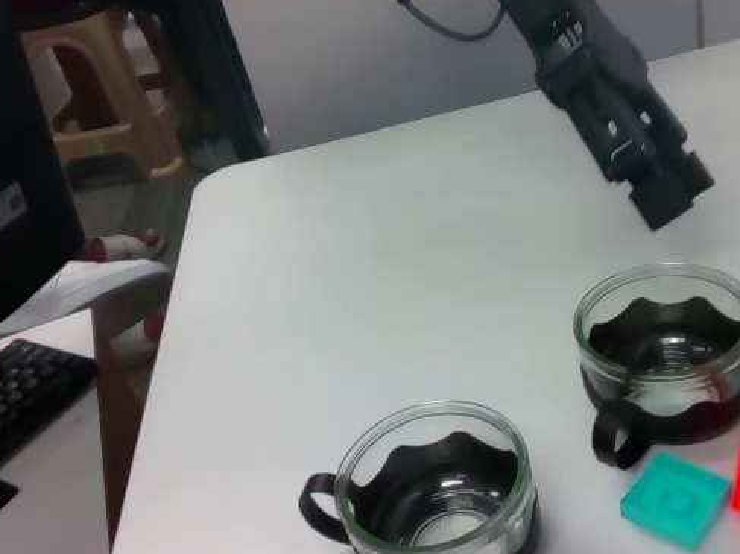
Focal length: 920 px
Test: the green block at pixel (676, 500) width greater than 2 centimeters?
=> yes
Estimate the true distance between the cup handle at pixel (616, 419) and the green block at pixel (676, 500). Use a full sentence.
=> The vector from the cup handle at pixel (616, 419) to the green block at pixel (676, 500) has a length of 3.8 centimeters.
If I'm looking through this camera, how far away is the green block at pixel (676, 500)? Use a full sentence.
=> The green block at pixel (676, 500) sits 35.5 centimeters from the camera.
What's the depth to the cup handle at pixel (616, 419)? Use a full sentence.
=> The distance from the camera to the cup handle at pixel (616, 419) is 37.1 centimeters.
